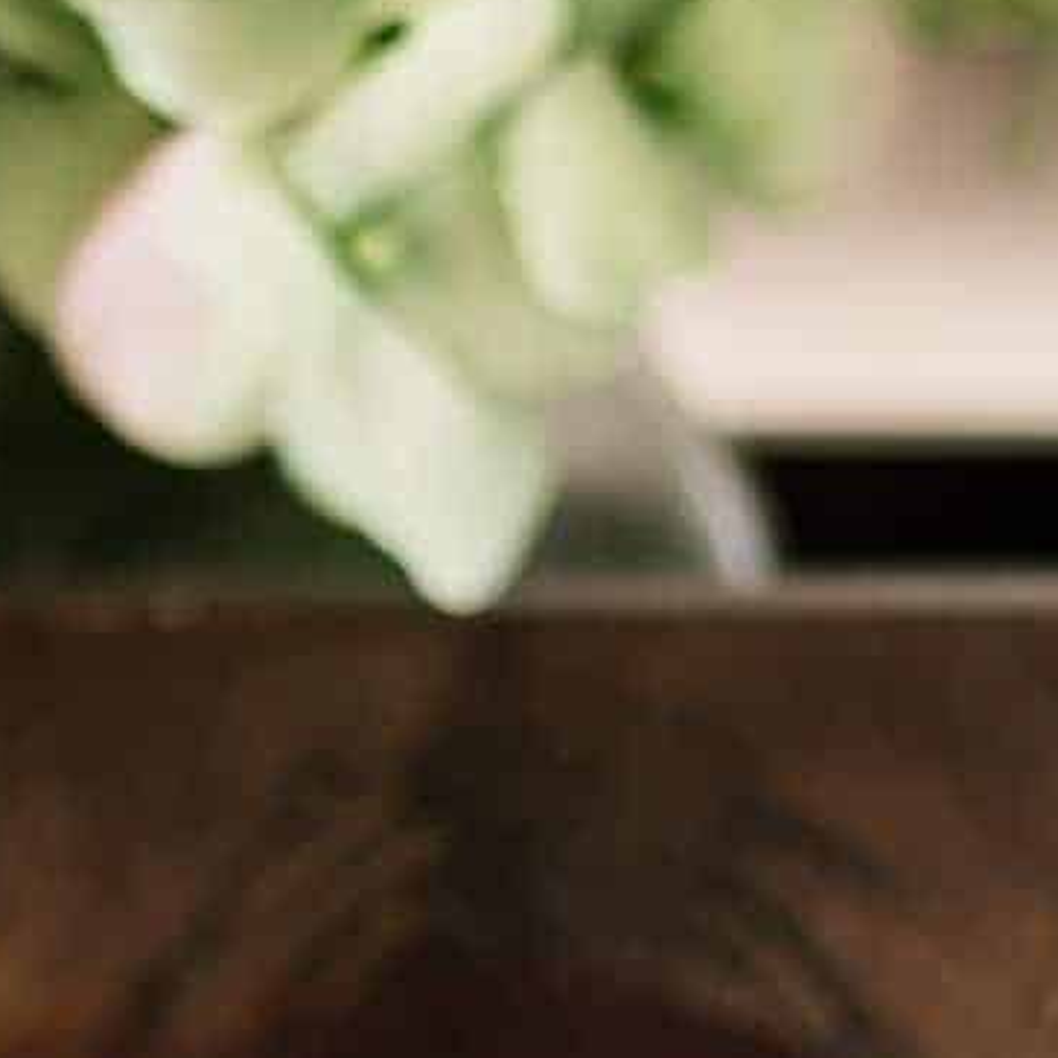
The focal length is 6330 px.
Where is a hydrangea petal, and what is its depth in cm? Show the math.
Location: (190, 301)
Endpoints: (155, 453), (225, 141)
Size in the image = √((225 − 155)² + (453 − 141)²) = 320 px
Real size ≈ 3.1 cm
Distance = focal length × real size / size in the image = 6330 × 3.1 / 320 = 61.3 cm
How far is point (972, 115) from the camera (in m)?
0.846
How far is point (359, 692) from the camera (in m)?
0.641
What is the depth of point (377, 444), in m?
0.634
